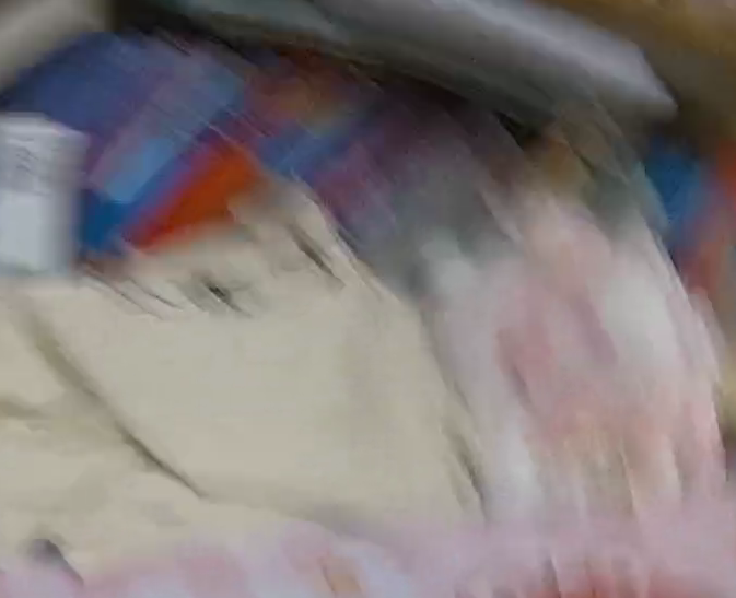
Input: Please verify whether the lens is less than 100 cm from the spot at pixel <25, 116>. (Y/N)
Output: Y.
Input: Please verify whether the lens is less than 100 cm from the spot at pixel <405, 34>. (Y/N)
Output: Y.
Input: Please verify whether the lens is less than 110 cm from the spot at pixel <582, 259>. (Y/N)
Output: Y.
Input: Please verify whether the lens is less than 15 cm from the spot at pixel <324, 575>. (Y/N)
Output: N.
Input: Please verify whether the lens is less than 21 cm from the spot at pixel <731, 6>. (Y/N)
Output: N.
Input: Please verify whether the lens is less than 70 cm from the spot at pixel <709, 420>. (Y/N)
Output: Y.
